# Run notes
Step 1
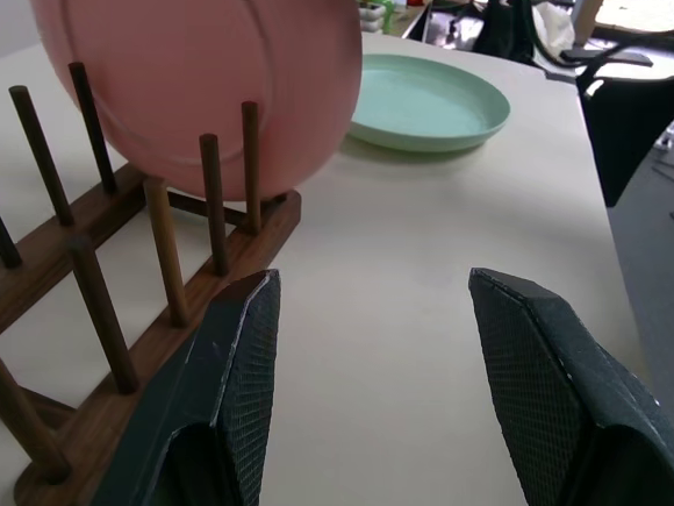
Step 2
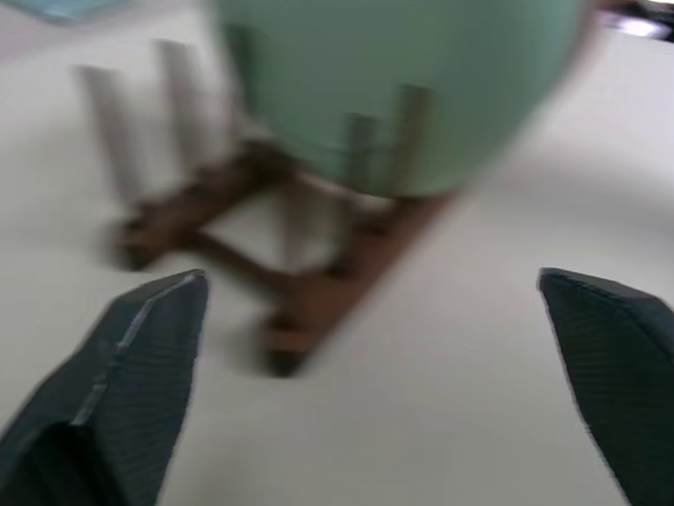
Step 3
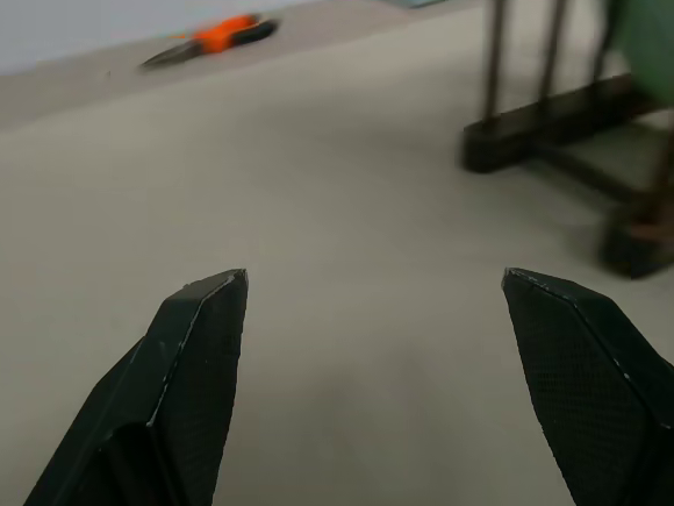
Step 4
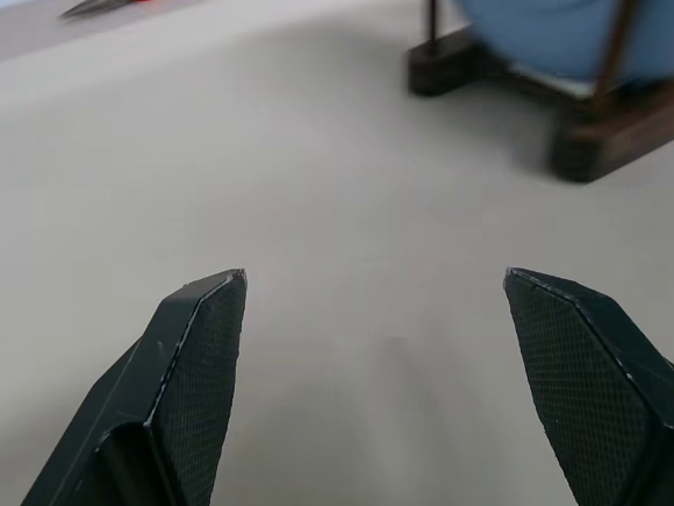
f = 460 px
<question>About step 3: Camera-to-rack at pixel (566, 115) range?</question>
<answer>Somewhere near 247 mm.</answer>
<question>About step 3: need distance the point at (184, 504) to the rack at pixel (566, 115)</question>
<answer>The distance is about 258 mm.</answer>
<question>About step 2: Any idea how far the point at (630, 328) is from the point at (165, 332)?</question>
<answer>Somewhere around 76 mm.</answer>
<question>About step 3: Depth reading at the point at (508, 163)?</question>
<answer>It's roughly 245 mm from the lens.</answer>
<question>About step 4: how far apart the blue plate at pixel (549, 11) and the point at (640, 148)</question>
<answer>roughly 66 mm</answer>
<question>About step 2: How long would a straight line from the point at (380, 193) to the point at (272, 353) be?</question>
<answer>~91 mm</answer>
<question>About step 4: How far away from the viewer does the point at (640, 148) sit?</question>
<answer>I'd estimate 181 mm.</answer>
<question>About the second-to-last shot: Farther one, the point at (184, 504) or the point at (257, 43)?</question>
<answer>The point at (257, 43) is more distant.</answer>
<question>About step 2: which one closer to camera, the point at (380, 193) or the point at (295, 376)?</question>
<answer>The nearer one is the point at (295, 376).</answer>
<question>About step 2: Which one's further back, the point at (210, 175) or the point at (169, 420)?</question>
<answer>I'd go with the point at (210, 175).</answer>
